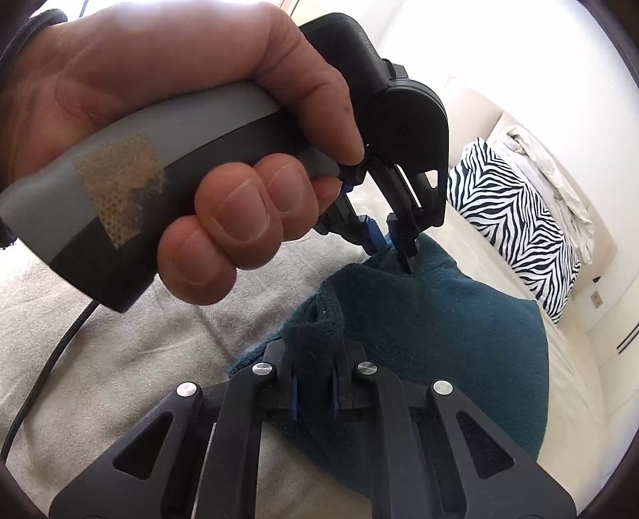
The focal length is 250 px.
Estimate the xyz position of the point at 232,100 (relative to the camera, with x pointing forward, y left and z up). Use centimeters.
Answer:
(7.3, 3.1, 5.8)

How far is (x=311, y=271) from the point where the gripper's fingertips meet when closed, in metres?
0.052

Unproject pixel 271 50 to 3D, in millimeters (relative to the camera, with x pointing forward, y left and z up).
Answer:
(70, 17, 82)

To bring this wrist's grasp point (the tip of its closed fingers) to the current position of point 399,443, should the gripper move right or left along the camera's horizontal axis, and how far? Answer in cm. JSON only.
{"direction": "right", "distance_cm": 1.9}

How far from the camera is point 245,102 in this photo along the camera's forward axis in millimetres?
78

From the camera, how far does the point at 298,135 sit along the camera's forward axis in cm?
10.3

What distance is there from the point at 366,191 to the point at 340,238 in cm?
14.1

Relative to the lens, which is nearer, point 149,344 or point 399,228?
point 149,344

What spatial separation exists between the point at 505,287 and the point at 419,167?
1.237 ft

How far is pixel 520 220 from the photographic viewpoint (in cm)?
50.5

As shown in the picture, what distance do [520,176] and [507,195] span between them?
0.107 m

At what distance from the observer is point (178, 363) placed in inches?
3.66

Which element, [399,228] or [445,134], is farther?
[399,228]

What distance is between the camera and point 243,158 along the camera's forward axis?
0.256ft

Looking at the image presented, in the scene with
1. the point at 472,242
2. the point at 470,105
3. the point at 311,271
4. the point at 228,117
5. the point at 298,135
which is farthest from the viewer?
the point at 470,105

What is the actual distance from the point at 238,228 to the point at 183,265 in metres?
0.017

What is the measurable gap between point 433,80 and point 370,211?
71.46 inches

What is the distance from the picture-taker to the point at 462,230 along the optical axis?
0.432 metres

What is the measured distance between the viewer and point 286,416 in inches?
2.73

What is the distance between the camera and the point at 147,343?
9.1cm

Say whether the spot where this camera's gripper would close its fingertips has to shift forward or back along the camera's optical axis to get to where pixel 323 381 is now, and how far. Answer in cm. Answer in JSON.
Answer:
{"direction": "back", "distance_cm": 4.1}

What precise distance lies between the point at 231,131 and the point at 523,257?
2.370 ft

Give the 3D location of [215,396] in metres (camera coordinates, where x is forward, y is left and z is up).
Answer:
(0.070, 0.034, -0.045)

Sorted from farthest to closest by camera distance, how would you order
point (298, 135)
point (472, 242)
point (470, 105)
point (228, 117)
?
point (470, 105)
point (472, 242)
point (298, 135)
point (228, 117)

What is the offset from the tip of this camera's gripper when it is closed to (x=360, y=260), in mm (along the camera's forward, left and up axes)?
(76, -35, 38)

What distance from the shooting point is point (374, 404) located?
0.064 m

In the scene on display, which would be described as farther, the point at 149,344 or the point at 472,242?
the point at 472,242
